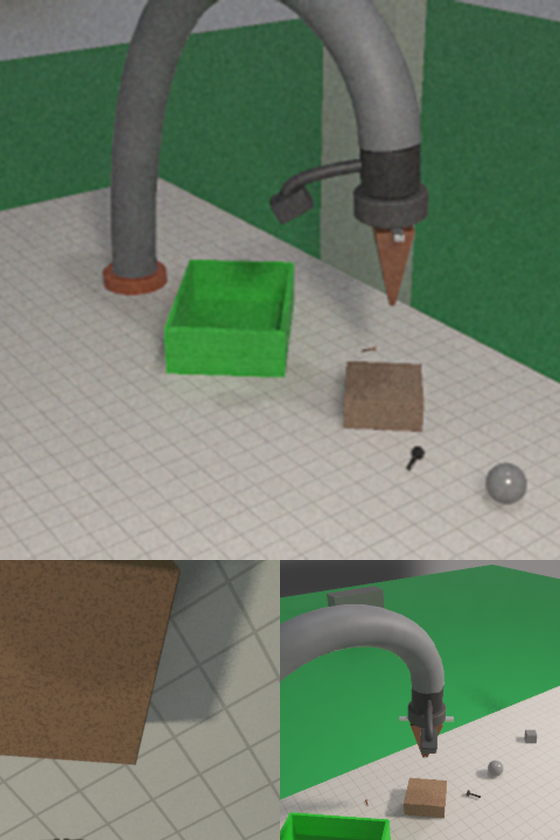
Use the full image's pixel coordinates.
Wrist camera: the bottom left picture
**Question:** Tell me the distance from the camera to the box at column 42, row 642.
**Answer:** 0.213 metres

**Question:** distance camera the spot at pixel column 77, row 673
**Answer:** 0.222 metres

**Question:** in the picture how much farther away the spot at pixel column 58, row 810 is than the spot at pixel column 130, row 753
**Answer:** 0.054 metres

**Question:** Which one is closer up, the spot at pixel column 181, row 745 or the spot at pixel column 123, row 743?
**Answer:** The spot at pixel column 123, row 743

